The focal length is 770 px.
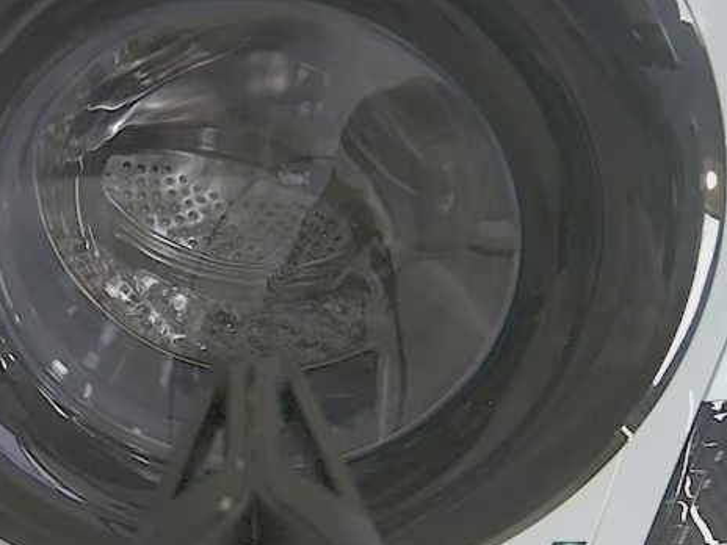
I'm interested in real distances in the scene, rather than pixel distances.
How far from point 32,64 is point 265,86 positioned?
112 mm

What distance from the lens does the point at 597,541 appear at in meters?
0.557

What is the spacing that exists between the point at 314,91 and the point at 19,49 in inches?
5.51

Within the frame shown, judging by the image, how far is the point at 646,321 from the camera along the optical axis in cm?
39.3

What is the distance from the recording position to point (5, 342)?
40.9cm

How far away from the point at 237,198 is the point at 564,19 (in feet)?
0.623

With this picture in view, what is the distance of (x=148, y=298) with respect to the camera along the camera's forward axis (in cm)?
44.7

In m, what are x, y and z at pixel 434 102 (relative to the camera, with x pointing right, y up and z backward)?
(0.032, 0.081, -0.366)

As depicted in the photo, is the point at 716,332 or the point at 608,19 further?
the point at 716,332

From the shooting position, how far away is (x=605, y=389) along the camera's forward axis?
16.45 inches

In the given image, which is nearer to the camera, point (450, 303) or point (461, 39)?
point (461, 39)

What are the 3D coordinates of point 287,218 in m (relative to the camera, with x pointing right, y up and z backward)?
(-0.044, 0.031, -0.427)

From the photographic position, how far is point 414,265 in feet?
1.429

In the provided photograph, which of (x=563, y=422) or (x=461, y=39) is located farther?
(x=563, y=422)

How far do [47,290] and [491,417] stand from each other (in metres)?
0.261

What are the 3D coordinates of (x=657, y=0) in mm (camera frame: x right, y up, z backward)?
(114, 108, -315)

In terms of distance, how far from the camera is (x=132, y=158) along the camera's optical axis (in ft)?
1.295

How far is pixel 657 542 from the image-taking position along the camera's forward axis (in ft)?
1.855

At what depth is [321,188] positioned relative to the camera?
0.418m

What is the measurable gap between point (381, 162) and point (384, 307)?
0.093m

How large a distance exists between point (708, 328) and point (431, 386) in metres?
0.157
